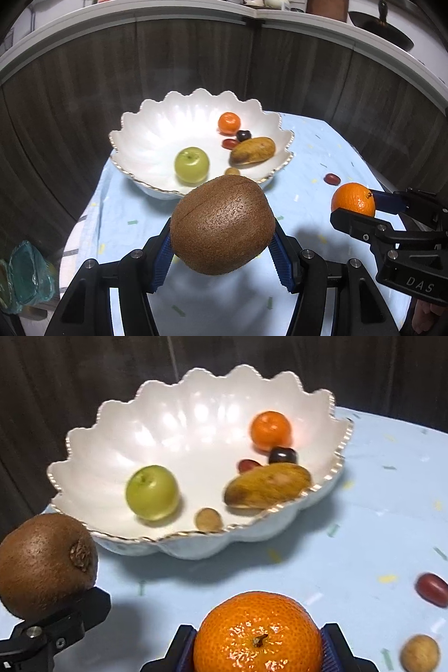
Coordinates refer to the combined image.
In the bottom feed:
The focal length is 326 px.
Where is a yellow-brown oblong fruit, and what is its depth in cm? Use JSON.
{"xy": [267, 492], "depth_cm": 25.2}
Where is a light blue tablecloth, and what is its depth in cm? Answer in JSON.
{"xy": [436, 510], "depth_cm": 28.2}
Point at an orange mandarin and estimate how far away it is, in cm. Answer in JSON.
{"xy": [258, 653], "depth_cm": 9.7}
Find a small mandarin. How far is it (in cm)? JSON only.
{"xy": [271, 429], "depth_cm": 31.8}
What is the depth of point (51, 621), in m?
0.118
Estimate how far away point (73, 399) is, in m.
0.471
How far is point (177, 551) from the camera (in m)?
0.213
